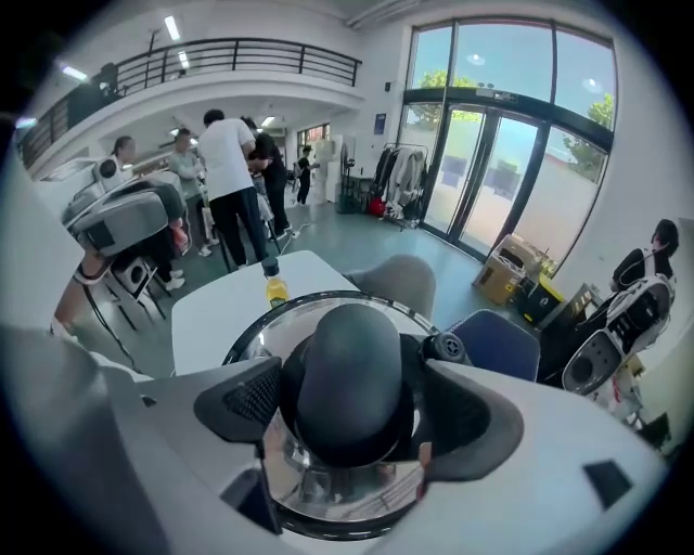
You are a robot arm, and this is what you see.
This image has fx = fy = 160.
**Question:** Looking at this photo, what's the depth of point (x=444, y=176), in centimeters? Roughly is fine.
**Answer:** 254

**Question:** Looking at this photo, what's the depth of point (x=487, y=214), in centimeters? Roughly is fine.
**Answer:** 221

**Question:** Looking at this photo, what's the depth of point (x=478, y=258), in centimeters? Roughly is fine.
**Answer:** 259

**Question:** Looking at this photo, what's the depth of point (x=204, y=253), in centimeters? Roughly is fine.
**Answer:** 194

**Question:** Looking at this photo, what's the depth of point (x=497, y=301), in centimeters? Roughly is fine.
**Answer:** 178

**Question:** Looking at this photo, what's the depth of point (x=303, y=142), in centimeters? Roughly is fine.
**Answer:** 488

